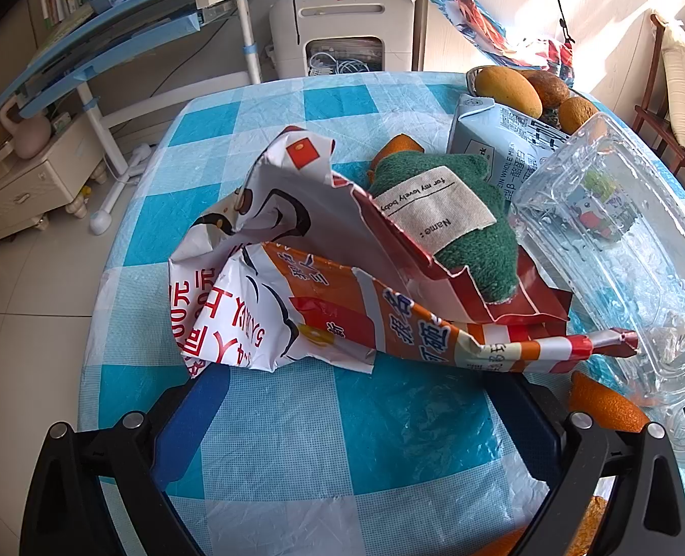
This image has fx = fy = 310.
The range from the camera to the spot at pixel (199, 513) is 8.3 cm.
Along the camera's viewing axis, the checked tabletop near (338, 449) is 9.8 cm out.
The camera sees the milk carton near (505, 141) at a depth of 12.6 cm.
